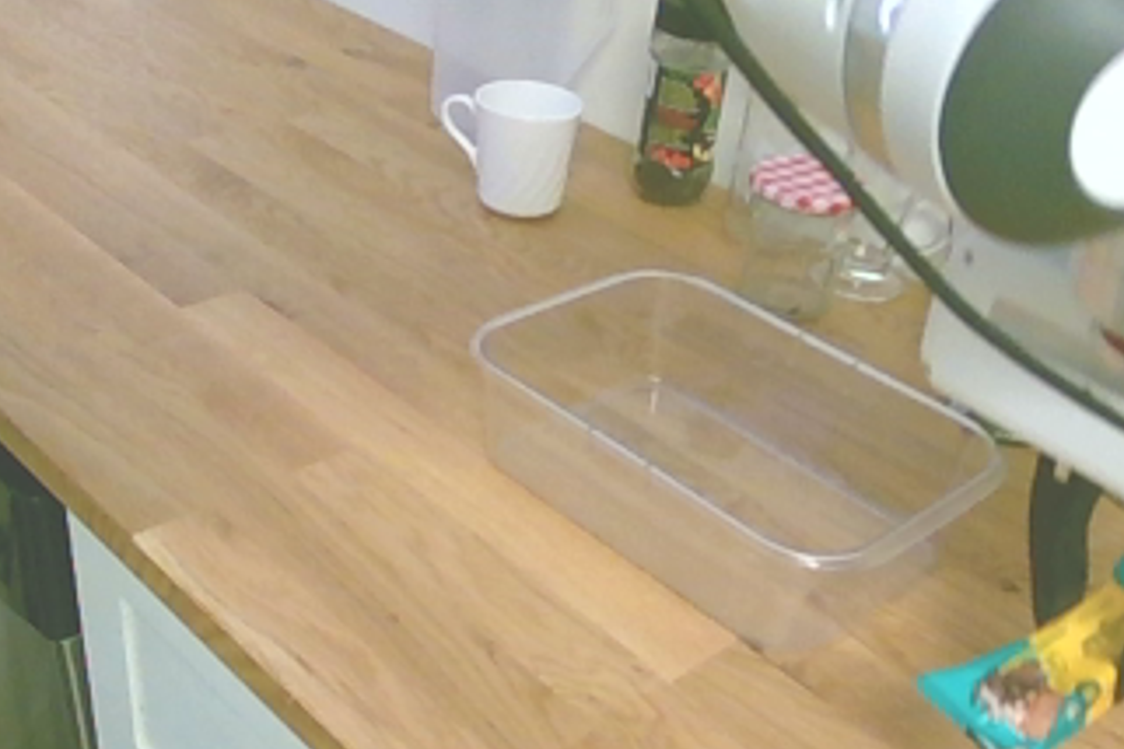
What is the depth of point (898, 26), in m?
0.340
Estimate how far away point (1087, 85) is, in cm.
31.4
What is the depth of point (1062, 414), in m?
0.495
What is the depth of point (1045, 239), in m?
0.355
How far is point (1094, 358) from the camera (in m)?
0.476
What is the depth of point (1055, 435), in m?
0.503
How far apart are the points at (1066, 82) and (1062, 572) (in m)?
0.269
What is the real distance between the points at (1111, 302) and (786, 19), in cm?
13.9
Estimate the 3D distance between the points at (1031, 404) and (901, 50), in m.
0.204
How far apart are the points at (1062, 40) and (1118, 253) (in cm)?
12.6
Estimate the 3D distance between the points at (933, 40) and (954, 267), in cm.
19.1
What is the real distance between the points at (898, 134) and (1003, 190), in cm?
3.4
